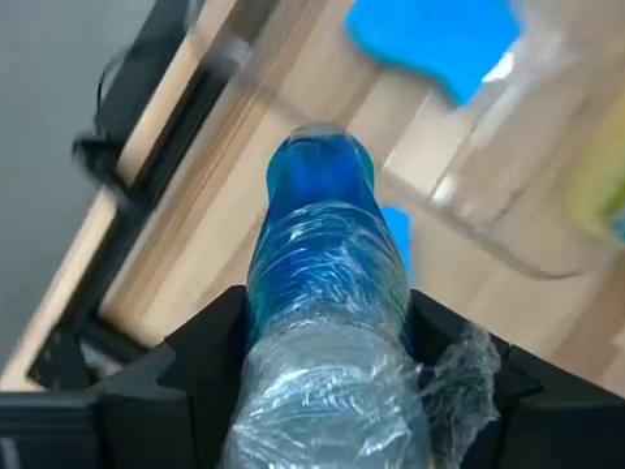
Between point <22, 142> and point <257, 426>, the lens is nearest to point <257, 426>.
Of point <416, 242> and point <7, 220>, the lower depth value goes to point <416, 242>.
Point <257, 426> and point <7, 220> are 55 inches apart.
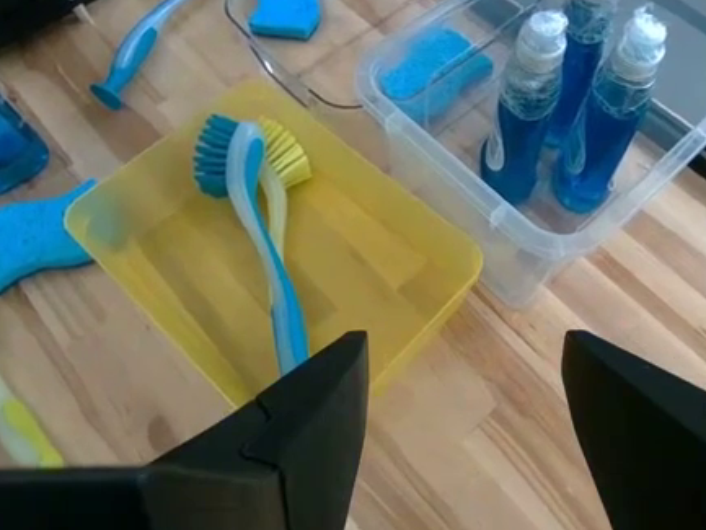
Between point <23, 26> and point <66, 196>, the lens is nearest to point <66, 196>.
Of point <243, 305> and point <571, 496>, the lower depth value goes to point <571, 496>.
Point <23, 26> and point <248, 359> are 17 inches apart.
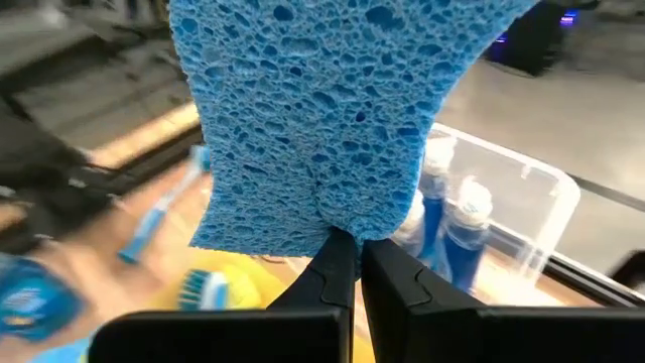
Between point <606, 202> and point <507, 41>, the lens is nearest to point <606, 202>.
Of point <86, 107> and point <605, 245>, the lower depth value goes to point <605, 245>.
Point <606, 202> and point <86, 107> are 126 inches apart.
